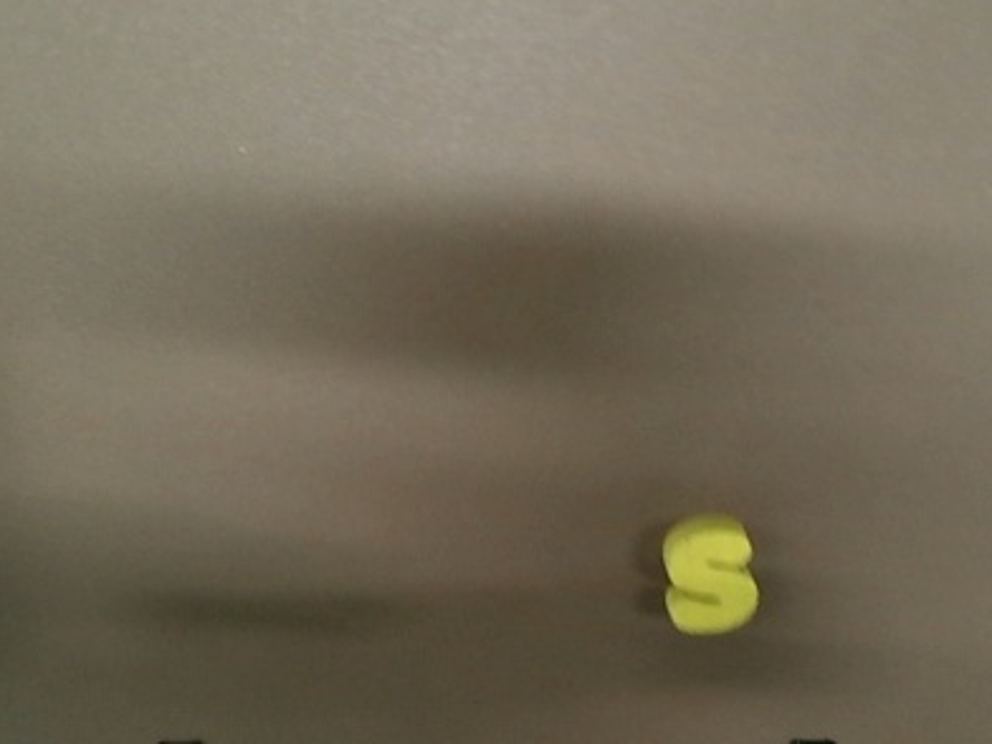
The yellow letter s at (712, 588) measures 1.8 cm across.
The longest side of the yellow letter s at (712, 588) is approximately 2.6 cm.
